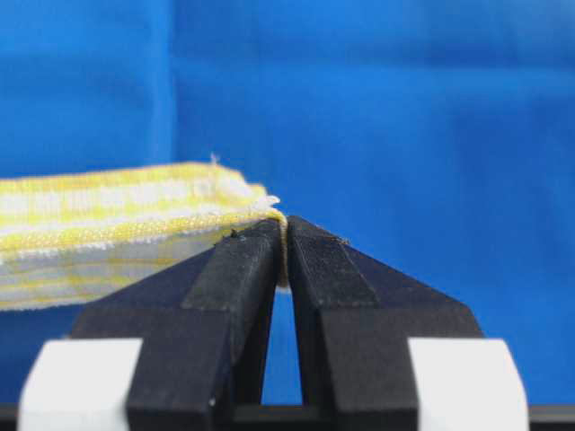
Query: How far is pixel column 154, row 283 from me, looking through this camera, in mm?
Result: 105 millimetres or so.
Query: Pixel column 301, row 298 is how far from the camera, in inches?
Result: About 4.7 inches.
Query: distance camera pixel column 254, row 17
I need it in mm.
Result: The camera is 291 millimetres from pixel column 254, row 17.
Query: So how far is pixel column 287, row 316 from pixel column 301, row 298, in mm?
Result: They're about 130 millimetres apart.
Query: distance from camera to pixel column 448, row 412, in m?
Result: About 0.068 metres from the camera.
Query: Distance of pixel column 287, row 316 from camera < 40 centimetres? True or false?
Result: True.
